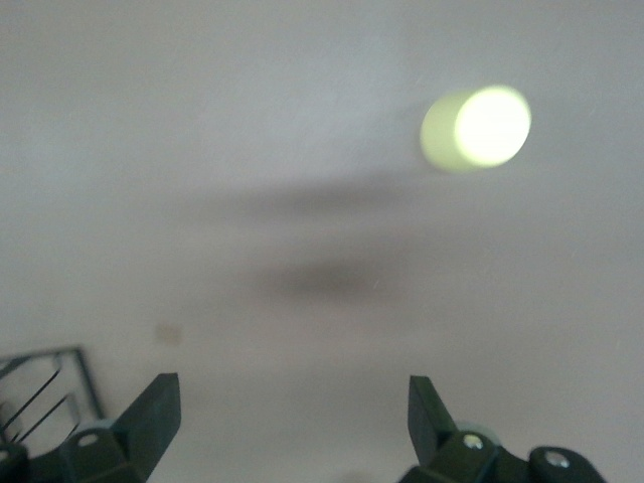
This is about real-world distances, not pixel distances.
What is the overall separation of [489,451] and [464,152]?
0.258 metres

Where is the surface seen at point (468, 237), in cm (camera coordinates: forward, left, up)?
(39.9, -14.8, 0.5)

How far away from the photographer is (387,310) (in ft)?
1.378

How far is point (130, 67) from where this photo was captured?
0.374 metres

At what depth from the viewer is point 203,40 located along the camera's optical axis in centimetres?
36.6

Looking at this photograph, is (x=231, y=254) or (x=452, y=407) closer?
(x=231, y=254)

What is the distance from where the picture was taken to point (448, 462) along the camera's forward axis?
0.318 ft

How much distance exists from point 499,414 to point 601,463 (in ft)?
0.453

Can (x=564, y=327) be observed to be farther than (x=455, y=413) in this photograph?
No

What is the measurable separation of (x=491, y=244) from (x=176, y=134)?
1.109ft

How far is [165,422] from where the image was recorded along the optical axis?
136 mm

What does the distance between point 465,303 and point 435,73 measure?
23.4 centimetres

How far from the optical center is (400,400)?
0.444 meters

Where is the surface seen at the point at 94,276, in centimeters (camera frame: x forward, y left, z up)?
(42.4, 25.3, -3.6)

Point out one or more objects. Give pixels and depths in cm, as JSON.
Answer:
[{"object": "yellow cup", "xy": [477, 128], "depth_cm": 29.7}]

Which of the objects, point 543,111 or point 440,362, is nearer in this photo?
point 543,111

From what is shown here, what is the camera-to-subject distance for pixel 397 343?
16.86 inches

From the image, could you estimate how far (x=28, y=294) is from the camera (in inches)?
17.02
